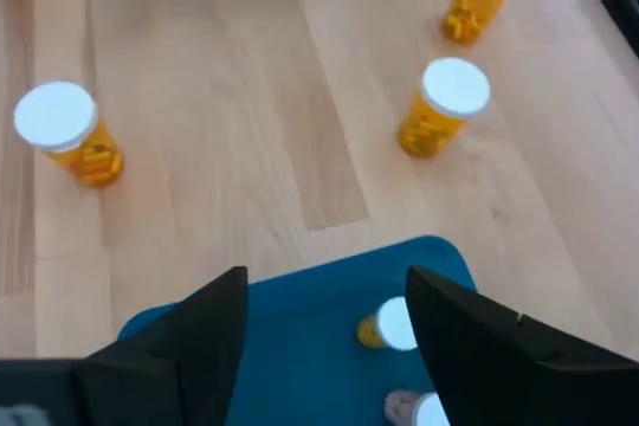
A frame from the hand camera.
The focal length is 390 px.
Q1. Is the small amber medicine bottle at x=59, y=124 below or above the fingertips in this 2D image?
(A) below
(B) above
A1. B

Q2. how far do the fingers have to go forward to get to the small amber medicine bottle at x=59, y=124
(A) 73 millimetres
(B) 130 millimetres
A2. B

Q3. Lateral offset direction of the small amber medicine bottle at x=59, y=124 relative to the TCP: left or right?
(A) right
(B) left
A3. B

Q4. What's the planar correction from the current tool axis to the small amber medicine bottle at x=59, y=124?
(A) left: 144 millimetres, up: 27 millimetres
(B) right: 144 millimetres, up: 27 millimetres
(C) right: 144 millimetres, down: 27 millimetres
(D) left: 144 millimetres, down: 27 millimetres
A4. A

